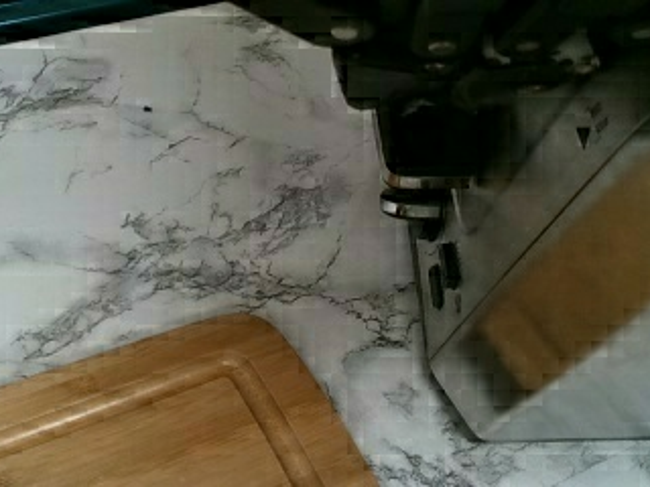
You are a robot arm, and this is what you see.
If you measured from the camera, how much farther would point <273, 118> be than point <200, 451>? by 10cm
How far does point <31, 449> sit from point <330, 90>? 22cm or so.
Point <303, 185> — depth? 29cm.
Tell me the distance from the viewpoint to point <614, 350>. Looks like 15cm.
